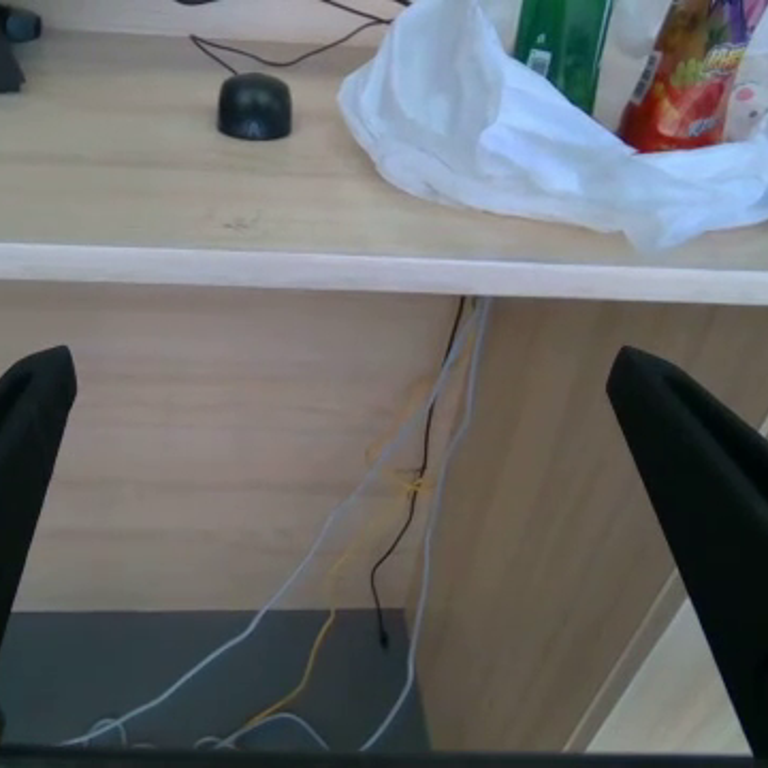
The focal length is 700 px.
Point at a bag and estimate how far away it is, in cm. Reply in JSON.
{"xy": [432, 129], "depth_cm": 37.2}
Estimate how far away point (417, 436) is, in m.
1.001
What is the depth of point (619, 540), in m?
0.599
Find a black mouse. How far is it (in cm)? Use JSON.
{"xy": [257, 94], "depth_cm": 45.9}
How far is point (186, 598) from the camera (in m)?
1.262
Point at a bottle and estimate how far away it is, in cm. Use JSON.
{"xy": [545, 39], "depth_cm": 44.1}
